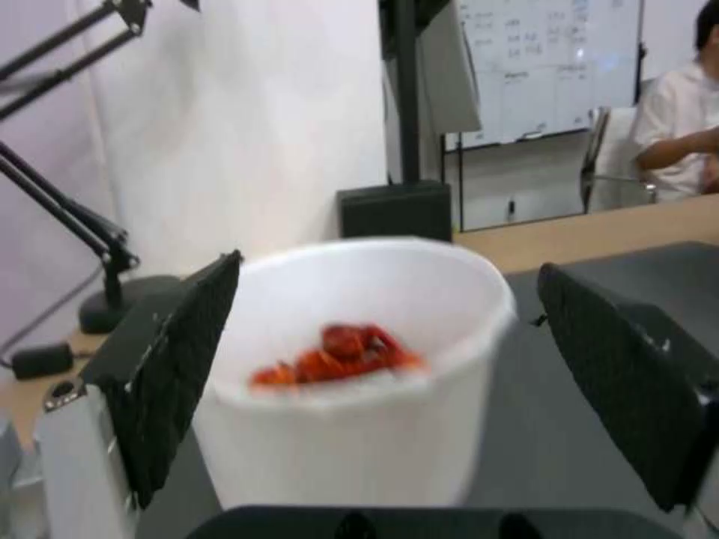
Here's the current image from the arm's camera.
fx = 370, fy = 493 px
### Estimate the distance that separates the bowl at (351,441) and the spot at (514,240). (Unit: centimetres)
roughly 63 cm

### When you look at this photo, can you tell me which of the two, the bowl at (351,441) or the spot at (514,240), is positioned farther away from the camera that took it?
It's the spot at (514,240).

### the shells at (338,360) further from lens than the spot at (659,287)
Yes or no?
No

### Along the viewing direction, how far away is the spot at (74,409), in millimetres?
Looks like 66 mm.

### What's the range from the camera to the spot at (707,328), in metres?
Roughly 0.38 m.

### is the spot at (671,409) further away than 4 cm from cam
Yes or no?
Yes

